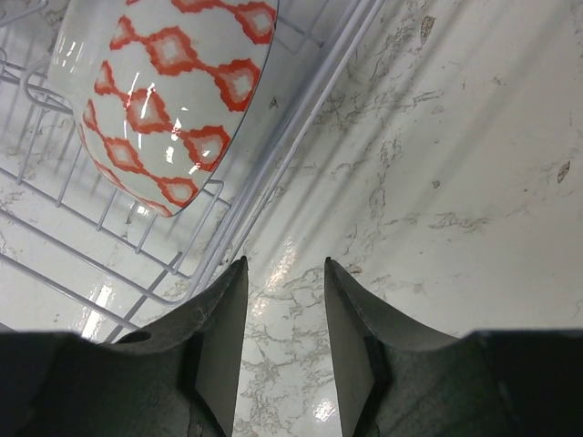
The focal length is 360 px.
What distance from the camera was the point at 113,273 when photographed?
273mm

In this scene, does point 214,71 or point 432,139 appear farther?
point 432,139

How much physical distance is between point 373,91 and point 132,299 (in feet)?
0.769

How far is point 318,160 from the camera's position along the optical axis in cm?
23.8

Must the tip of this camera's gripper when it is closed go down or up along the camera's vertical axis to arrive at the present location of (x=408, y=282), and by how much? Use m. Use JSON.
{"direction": "down", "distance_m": 0.025}

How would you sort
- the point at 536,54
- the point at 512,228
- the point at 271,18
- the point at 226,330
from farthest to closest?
the point at 512,228 > the point at 536,54 > the point at 271,18 > the point at 226,330

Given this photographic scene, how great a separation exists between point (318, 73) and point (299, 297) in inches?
6.20

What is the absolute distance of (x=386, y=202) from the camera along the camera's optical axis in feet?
0.797

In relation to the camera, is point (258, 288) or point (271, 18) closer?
point (271, 18)

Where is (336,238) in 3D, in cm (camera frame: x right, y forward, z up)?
(3.3, 25.3, -1.4)

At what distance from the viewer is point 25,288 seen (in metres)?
0.284

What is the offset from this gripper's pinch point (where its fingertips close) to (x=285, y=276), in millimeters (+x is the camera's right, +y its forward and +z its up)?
(-1, 115, -22)

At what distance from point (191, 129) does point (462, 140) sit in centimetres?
18.2

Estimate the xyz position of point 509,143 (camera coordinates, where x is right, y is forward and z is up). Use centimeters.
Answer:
(14.1, 22.6, 4.9)

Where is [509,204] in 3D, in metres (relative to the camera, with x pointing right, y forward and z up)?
(0.148, 0.237, 0.010)

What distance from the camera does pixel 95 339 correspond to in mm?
294

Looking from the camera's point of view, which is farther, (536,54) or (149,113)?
(536,54)

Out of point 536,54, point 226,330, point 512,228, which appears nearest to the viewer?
point 226,330

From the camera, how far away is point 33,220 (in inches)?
10.50

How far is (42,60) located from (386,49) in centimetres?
22.2

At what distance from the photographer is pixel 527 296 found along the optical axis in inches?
10.04

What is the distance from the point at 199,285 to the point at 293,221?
89 millimetres

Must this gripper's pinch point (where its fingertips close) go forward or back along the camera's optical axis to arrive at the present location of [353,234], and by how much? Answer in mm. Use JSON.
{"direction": "forward", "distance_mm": 102}

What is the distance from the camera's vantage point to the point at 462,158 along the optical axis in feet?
0.758

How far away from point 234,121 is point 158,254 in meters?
0.179

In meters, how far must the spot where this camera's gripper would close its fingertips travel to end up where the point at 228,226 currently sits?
0.116

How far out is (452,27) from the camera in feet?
0.689
